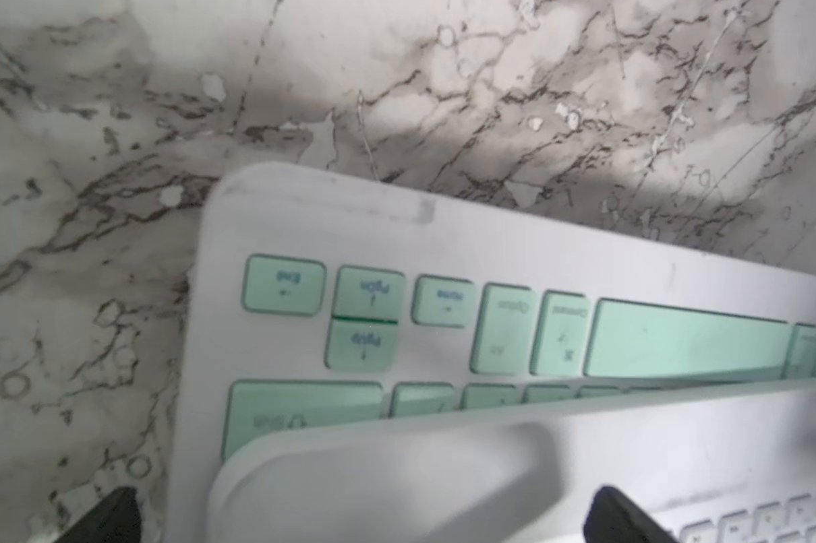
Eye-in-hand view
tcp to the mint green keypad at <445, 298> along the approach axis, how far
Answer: 13 mm
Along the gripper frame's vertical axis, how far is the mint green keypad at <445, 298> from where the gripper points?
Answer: 41 mm up
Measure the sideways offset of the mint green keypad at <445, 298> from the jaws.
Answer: 17 mm to the right
